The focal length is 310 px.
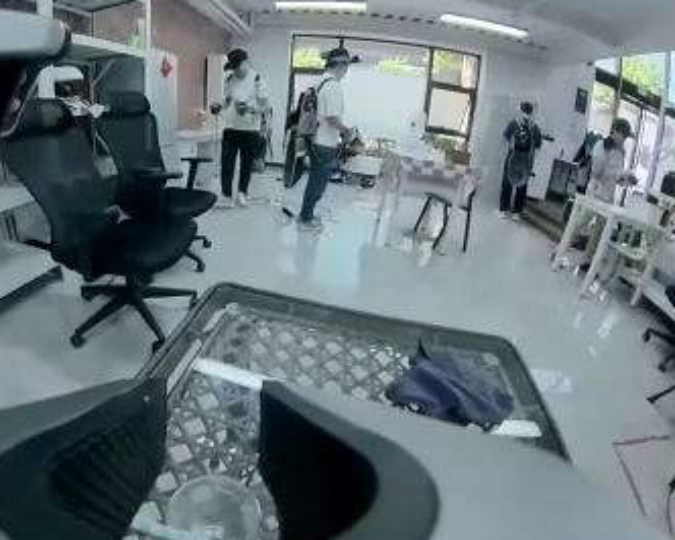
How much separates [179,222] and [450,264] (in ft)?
7.69

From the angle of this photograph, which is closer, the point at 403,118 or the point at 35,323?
the point at 35,323

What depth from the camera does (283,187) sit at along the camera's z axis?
420.5cm

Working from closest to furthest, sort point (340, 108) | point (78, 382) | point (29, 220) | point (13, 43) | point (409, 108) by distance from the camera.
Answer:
point (13, 43)
point (78, 382)
point (29, 220)
point (340, 108)
point (409, 108)

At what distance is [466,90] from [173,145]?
16.813 feet

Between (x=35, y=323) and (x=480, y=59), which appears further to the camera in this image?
(x=480, y=59)

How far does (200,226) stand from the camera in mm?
2584

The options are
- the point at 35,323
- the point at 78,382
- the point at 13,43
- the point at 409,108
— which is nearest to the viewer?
the point at 13,43

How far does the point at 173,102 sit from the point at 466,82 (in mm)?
5064

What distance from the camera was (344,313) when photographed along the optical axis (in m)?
0.64

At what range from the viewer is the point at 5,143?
2.158 ft

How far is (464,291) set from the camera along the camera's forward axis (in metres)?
2.48

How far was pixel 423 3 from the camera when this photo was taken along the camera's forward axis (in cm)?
346.6

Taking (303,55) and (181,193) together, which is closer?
(181,193)

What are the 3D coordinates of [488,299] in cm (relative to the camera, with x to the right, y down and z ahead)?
(115.6, 23.0, 243.5)

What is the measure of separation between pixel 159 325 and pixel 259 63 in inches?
199.15

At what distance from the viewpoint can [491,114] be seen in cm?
509.7

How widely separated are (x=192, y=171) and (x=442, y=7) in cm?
421.4

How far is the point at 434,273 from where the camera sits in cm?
266.2

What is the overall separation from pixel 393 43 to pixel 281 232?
4.23 m

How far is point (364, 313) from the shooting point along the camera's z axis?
0.65 meters

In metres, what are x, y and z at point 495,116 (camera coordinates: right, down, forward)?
(2.862, -2.490, 5.087)

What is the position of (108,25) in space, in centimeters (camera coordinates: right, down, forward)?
(-187.4, -225.8, 172.1)
